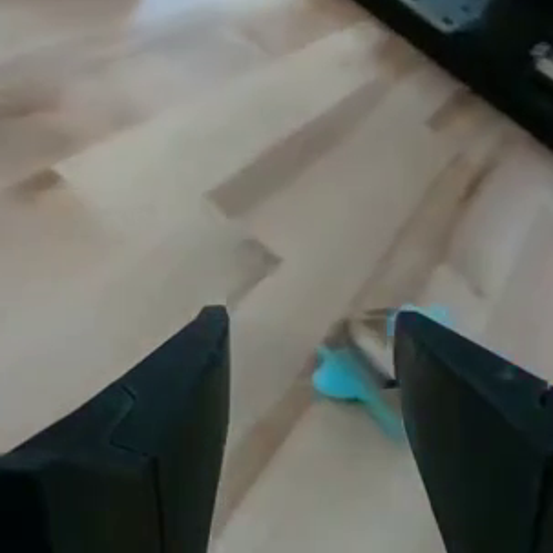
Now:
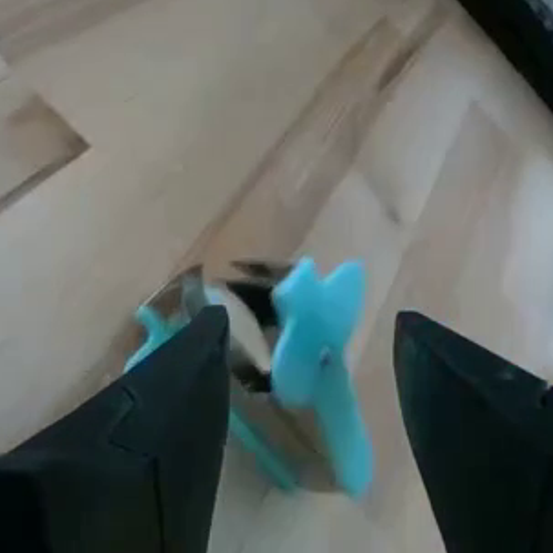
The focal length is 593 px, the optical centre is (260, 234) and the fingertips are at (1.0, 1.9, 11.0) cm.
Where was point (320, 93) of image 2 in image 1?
[416, 212]
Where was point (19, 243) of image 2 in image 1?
[249, 316]
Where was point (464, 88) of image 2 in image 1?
[533, 195]
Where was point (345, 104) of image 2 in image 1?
[435, 216]
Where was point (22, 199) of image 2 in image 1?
[248, 293]
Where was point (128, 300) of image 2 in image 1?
[312, 344]
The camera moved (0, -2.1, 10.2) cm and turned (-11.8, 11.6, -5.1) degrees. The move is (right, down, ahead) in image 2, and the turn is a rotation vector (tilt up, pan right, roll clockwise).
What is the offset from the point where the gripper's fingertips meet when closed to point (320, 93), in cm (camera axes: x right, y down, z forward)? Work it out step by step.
Same point in image 1: (416, 212)
Lens distortion: small
With the camera's turn undone = (416, 212) rotated by (11.8, -11.6, 5.1) degrees = (301, 98)
Disparity in x = 301 − 320 = -19 px
Pixels from centre = 301 − 260 = 41 px
Depth = (focal length × move right − pixels from centre × move ahead) ÷ disparity = (593 × 0 − 41 × 10.2) ÷ (-19) = (0 − 418.2) ÷ (-19) = -418.2 ÷ (-19) = 22.0 cm
Right of the camera = (x − centre x) × depth ÷ focal length = (320 − 260) × 22.0 ÷ 593 = 2.2 cm
Down from the camera = (y − centre y) × depth ÷ focal length = (93 − 234) × 22.0 ÷ 593 = -5.2 cm
Offset = (right, down, depth) − fingertips = (2.2, -5.2, 22.0) − (1.0, 1.9, 11.0) = (1.2, -7.1, 11.0) cm
Between the fingers? no
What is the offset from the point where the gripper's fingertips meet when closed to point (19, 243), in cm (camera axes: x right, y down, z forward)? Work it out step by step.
Same point in image 1: (249, 316)
Lens distortion: small
With the camera's turn undone = (249, 316) rotated by (11.8, -11.6, 5.1) degrees = (125, 187)
Disparity in x = 125 − 19 = 106 px
Pixels from centre = 125 − 260 = -135 px
Depth = (focal length × move right − pixels from centre × move ahead) ÷ disparity = (593 × 0 − (-135) × 10.2) ÷ 106 = (0 − (-1377)) ÷ 106 = 1377 ÷ 106 = 13.0 cm
Right of the camera = (x − centre x) × depth ÷ focal length = (19 − 260) × 13.0 ÷ 593 = -5.3 cm
Down from the camera = (y − centre y) × depth ÷ focal length = (243 − 234) × 13.0 ÷ 593 = 0.2 cm
Offset = (right, down, depth) − fingertips = (-5.3, 0.2, 13.0) − (1.0, 1.9, 11.0) = (-6.3, -1.7, 2.0) cm
Between the fingers? no
